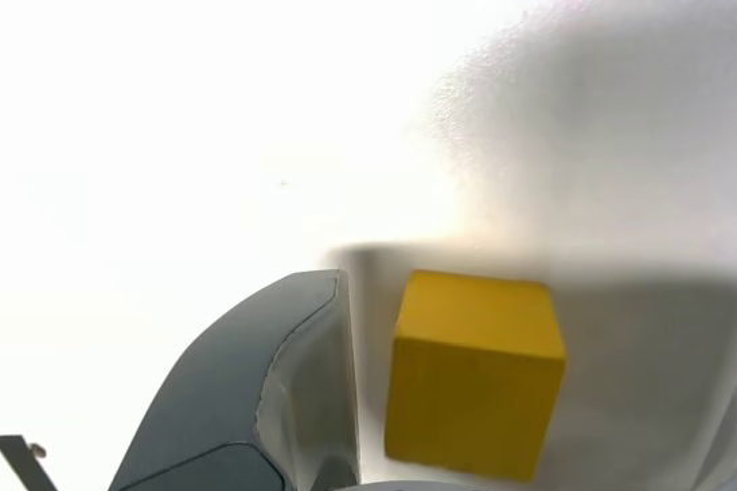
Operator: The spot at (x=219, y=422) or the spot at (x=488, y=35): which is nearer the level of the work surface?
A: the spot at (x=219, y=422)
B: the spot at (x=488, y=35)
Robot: B
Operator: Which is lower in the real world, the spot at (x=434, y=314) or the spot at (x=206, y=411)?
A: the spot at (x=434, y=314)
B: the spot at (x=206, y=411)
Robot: A
